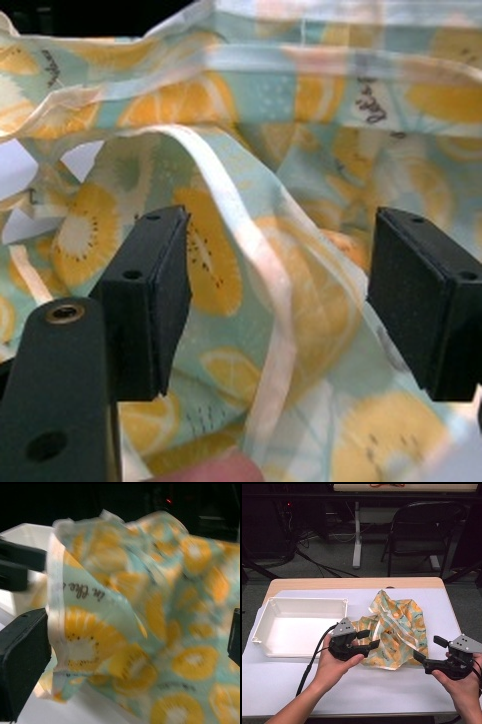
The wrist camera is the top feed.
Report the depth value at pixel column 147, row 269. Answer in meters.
Its depth is about 0.079 meters.
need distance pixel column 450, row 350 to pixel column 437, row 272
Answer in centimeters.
Approximately 1.4 centimeters.
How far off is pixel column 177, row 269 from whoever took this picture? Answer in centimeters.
Around 9.3 centimeters.
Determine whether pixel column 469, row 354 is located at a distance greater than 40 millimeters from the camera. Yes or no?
Yes.
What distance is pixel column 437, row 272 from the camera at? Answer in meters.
The camera is 0.074 meters from pixel column 437, row 272.
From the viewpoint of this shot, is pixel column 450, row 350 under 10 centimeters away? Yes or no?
Yes.
